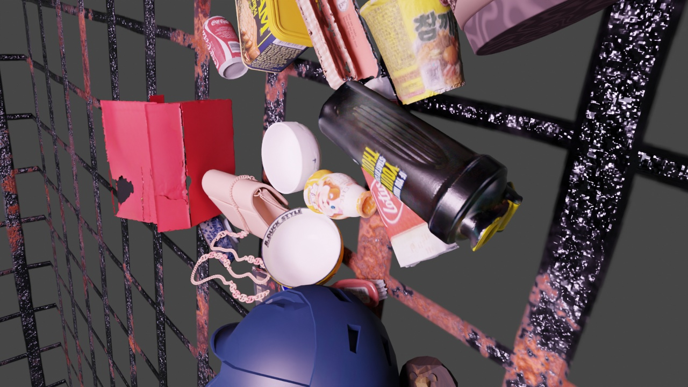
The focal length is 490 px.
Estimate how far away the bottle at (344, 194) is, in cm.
66.0
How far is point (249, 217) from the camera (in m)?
0.721
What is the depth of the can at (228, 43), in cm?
82.5
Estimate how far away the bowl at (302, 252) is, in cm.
71.9
